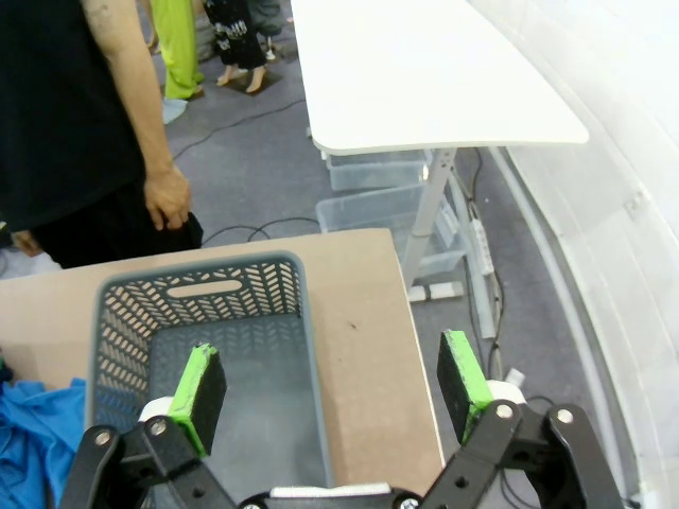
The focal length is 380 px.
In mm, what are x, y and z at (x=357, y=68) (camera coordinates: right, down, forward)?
(38, -430, 773)

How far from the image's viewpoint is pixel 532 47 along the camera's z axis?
4.623 feet

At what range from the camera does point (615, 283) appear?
46.69 inches

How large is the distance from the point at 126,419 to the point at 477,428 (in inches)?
15.88

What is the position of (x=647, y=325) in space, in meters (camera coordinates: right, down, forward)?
(1.063, 0.208, 1.017)

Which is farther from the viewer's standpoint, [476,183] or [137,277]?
[476,183]

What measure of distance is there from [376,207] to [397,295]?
1139 mm

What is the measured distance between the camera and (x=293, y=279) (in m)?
0.40

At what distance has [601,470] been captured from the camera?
0.07 metres

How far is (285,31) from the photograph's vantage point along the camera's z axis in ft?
8.61

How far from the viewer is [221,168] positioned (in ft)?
6.04

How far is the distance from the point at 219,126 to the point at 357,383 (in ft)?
6.39

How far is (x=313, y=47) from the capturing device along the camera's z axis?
0.83 metres

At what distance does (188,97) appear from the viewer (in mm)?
2118

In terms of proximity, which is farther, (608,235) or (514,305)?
(514,305)

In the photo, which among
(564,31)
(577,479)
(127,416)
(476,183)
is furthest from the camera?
(476,183)

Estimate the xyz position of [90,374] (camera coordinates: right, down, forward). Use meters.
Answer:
(-0.237, 0.105, 0.304)

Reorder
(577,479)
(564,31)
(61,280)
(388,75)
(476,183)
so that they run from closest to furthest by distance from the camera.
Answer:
(577,479)
(61,280)
(388,75)
(564,31)
(476,183)

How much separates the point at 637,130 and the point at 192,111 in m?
2.24

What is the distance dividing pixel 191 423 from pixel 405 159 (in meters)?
1.81

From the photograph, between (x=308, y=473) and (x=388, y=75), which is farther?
(x=388, y=75)

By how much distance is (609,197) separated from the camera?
45.80 inches

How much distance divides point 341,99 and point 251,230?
1.03m
